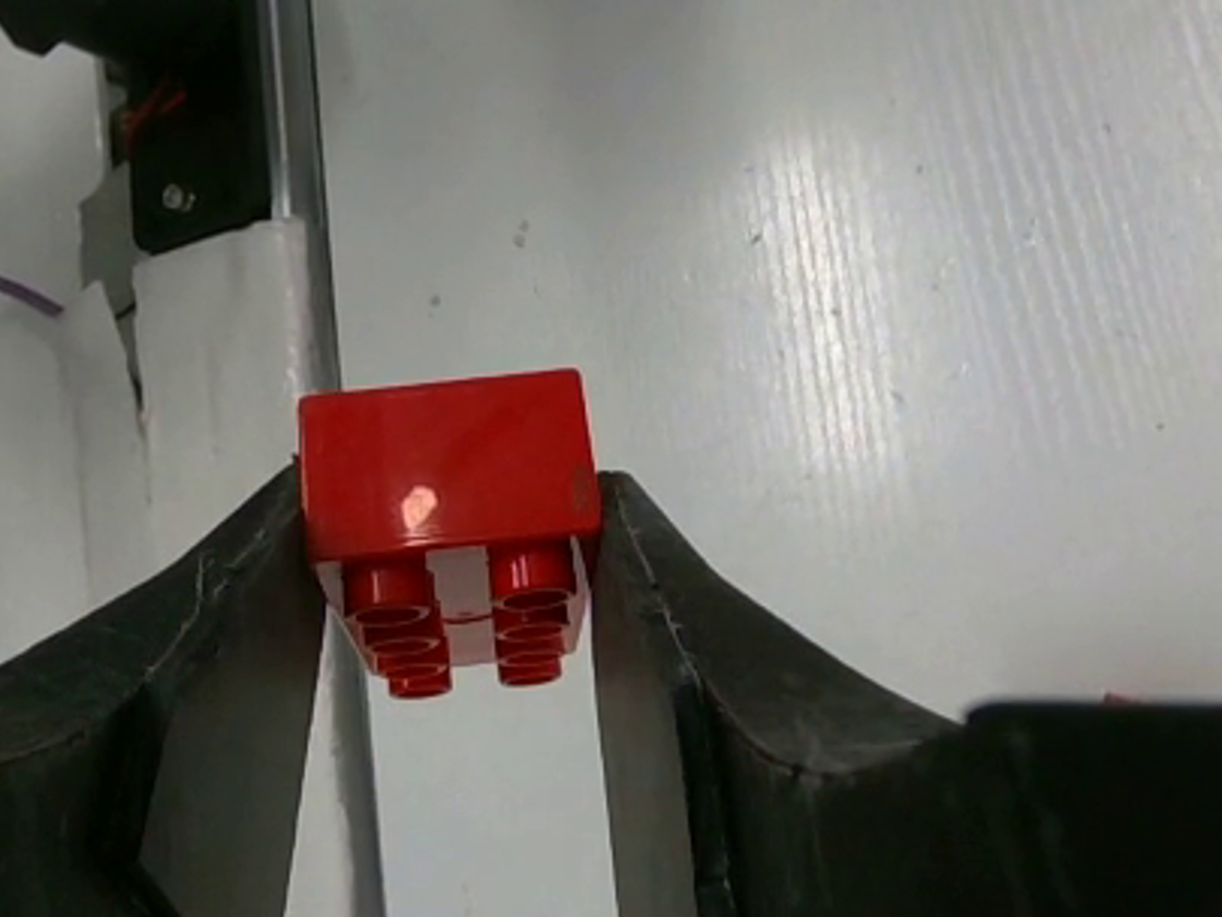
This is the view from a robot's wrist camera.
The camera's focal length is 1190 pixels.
Could you tell me the width of the red lego brick in meters? -> 0.030 m
Could you estimate how far the red lego brick is from the camera in meters? -> 0.123 m
